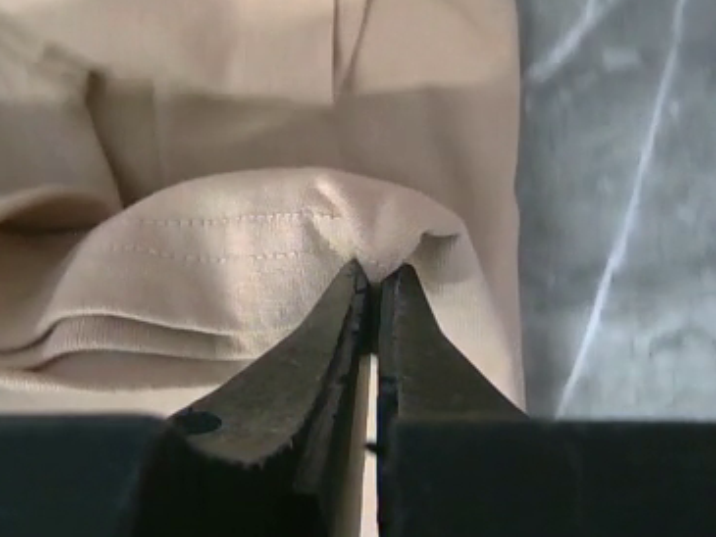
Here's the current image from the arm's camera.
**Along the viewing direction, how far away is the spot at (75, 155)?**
Depth: 0.22 m.

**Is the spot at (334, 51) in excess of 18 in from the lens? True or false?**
False.

